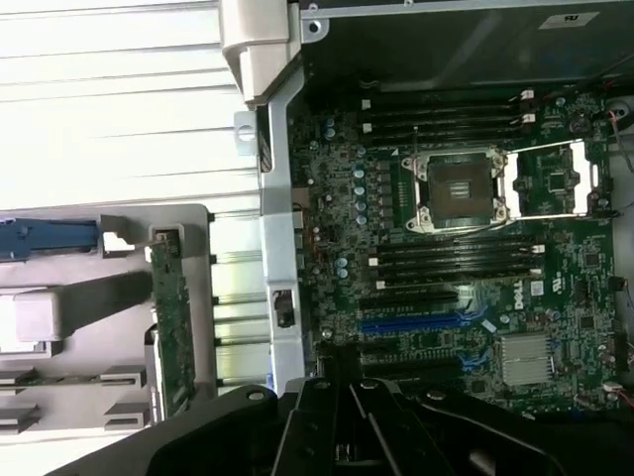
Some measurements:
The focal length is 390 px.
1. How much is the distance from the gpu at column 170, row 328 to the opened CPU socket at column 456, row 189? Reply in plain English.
The direct distance between the gpu at column 170, row 328 and the opened CPU socket at column 456, row 189 works out to 0.271 m.
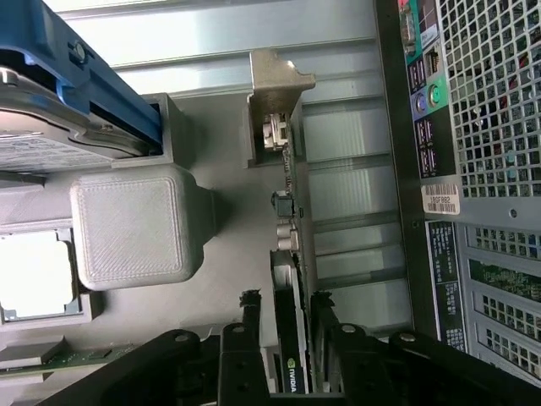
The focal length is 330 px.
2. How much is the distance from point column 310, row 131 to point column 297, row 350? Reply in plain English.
The direct distance between point column 310, row 131 and point column 297, row 350 works out to 0.142 m.
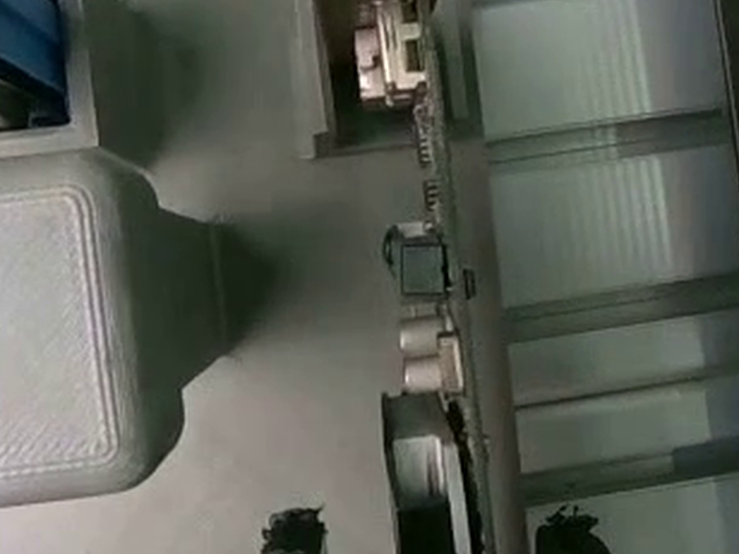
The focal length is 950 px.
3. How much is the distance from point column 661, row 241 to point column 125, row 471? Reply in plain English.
The direct distance between point column 661, row 241 and point column 125, row 471 works out to 0.174 m.
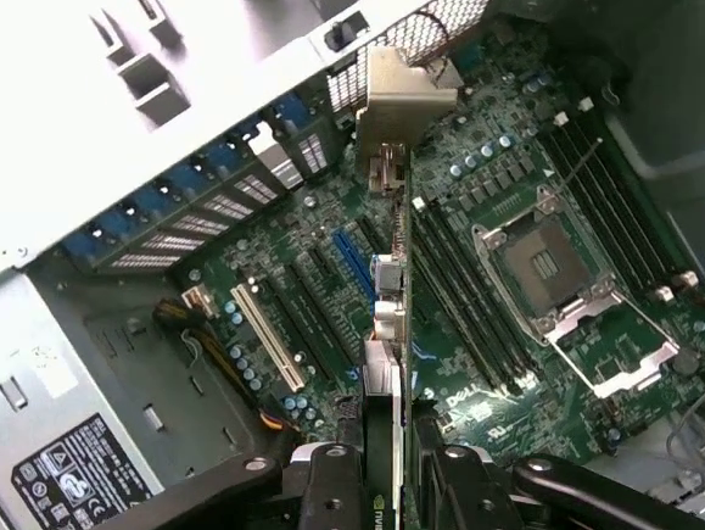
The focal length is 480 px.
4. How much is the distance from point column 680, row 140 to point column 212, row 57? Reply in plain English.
The direct distance between point column 680, row 140 and point column 212, row 57 works out to 0.331 m.
